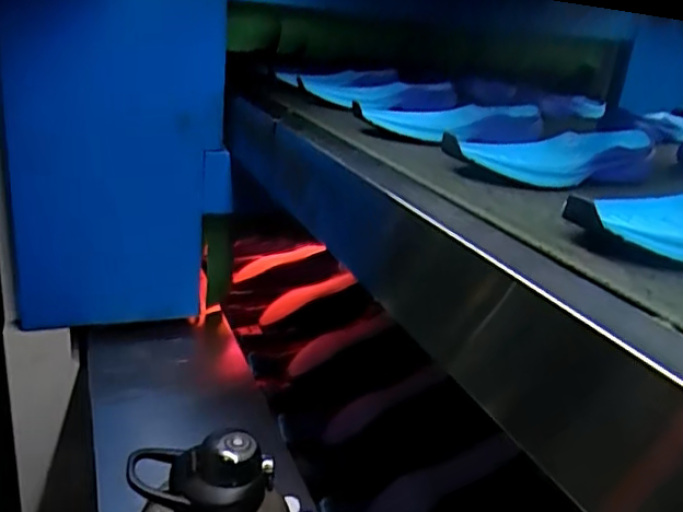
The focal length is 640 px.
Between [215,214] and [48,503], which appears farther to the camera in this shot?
[48,503]

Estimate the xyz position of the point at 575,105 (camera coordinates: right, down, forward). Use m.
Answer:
(0.413, -0.266, 1.129)

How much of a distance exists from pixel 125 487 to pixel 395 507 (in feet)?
1.062

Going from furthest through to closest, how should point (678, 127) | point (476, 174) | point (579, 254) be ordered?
point (678, 127), point (476, 174), point (579, 254)

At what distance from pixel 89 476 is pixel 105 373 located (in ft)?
0.930

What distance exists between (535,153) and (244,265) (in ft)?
2.483

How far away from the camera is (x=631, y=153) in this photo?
67.7 centimetres

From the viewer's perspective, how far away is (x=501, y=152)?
2.138ft

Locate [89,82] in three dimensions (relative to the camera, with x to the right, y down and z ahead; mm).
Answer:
(-269, -185, 680)

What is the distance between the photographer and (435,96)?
1.035 m

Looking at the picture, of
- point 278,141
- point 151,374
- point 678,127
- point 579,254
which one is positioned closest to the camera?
point 579,254

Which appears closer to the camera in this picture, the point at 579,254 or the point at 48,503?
the point at 579,254

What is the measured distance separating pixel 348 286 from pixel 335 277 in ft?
0.114

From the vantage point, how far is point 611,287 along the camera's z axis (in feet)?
1.292

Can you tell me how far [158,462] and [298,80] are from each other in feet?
2.188

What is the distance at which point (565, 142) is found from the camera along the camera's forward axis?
722 mm

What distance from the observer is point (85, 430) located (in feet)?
3.403

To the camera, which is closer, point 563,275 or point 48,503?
point 563,275

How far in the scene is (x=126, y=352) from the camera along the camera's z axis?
37.56 inches

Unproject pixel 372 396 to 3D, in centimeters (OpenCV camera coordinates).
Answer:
(4.7, 21.3, 96.7)

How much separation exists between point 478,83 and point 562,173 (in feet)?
2.767

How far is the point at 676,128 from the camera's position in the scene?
1.022 metres

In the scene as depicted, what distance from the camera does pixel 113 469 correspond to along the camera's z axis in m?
0.745
